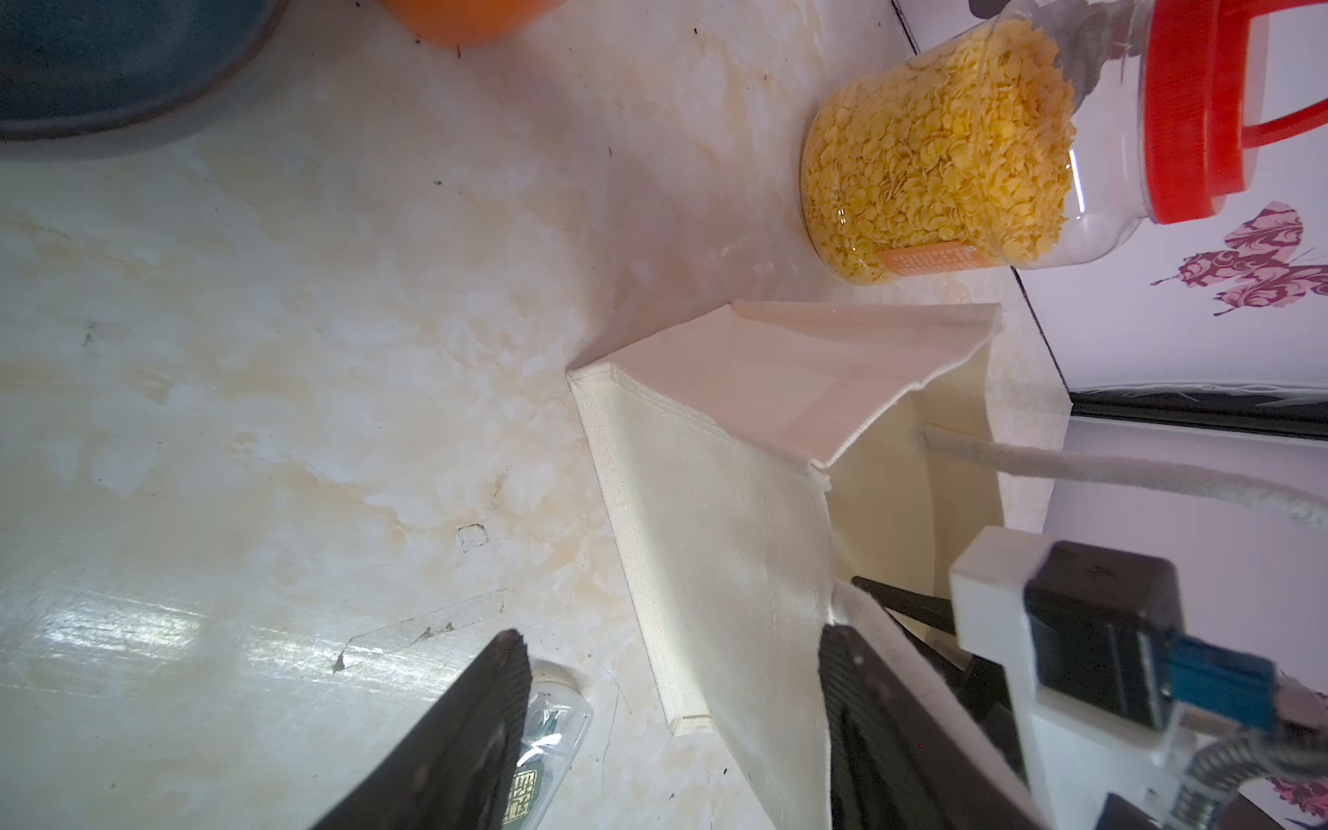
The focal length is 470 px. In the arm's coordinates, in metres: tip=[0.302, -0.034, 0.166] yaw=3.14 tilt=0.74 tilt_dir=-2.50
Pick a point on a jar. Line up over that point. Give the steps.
Jar: pixel (1062, 128)
Where the gripper would land: (475, 500)
Error right in the picture ≈ 0.242 m
Error up in the picture ≈ 0.167 m
Picture right, in the arm's axes = (cos(yaw), sin(yaw)) = (cos(3.14), sin(3.14)) = (-1.000, 0.002)
Picture up, in the arm's axes = (-sin(yaw), cos(yaw)) = (-0.002, -1.000)
Move = error right * picture right + error up * picture up = 0.242 * (-1.000, 0.002) + 0.167 * (-0.002, -1.000) = (-0.242, -0.167) m
New position = tip + move = (0.302, -0.034) + (-0.242, -0.167) = (0.060, -0.201) m
Distance to move = sqrt((-0.242)^2 + (-0.167)^2) = 0.294 m
Lined up already (within 0.02 m)? 0.294 >= 0.02, so no
